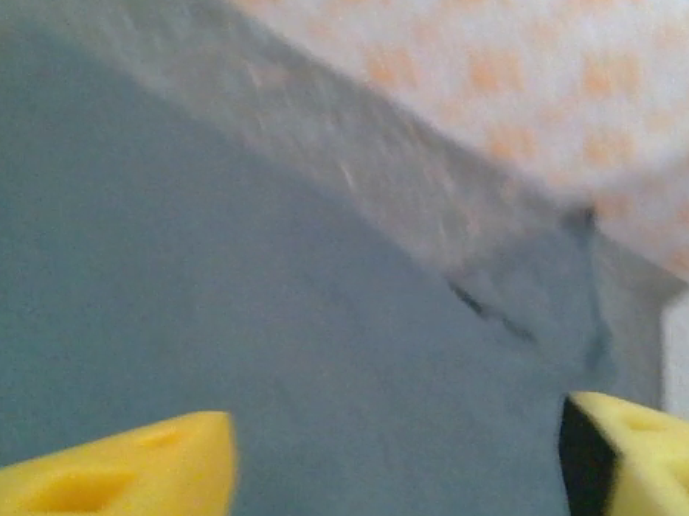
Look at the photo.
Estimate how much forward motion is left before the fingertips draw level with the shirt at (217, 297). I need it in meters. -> 0.264 m.
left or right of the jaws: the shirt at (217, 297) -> Left.
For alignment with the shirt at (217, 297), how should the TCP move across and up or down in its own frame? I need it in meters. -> Left by 0.122 m / down by 0.157 m.
